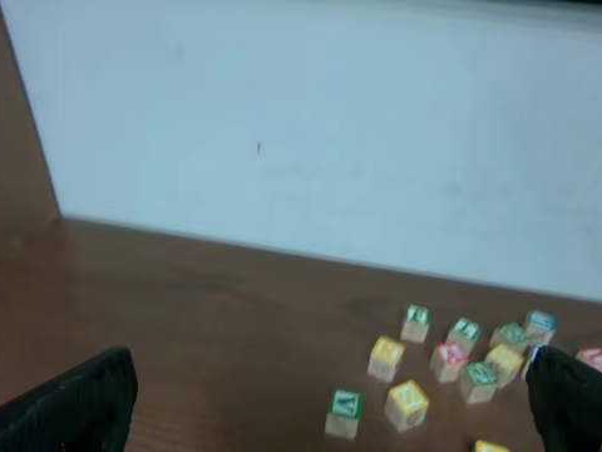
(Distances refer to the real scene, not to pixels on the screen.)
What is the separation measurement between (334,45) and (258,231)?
0.299 metres

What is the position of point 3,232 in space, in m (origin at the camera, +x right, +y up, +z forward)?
(-0.436, -0.010, 0.624)

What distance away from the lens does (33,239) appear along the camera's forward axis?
2.170ft

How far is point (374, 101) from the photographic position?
1.692 feet

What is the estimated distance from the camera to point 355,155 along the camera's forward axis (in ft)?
1.824

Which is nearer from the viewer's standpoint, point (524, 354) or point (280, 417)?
point (280, 417)

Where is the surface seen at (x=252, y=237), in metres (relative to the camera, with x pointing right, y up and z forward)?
(-0.076, -0.019, 0.664)

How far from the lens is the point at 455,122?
50.4cm

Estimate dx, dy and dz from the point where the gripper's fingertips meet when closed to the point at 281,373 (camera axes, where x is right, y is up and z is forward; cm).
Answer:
(-2.7, -13.1, 36.2)

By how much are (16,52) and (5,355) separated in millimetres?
412

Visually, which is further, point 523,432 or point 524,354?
point 524,354

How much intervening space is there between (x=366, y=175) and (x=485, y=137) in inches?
6.39

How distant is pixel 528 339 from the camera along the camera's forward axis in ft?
1.541

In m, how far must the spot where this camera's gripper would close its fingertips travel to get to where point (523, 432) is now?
0.418

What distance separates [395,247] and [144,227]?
41.8 cm

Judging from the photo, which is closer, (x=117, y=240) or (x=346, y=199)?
(x=346, y=199)

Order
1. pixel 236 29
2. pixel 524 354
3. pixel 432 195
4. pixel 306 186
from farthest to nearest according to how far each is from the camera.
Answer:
pixel 306 186
pixel 432 195
pixel 236 29
pixel 524 354

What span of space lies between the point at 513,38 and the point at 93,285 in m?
0.615

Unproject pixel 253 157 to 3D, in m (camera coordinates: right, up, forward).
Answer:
(-0.066, 0.098, 0.592)

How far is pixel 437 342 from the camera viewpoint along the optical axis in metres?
0.505

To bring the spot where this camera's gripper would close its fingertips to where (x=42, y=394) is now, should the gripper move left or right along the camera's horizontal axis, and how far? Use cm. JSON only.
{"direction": "left", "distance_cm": 5.0}

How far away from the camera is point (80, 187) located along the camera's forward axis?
2.261 feet

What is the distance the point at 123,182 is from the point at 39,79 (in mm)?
179

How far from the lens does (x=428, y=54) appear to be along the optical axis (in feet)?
1.557

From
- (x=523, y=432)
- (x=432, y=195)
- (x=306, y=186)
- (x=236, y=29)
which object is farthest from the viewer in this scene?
(x=306, y=186)

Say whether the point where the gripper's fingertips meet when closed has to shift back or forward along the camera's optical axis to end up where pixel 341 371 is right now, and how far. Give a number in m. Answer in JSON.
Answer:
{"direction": "forward", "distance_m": 0.368}

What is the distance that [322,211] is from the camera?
2.006 feet
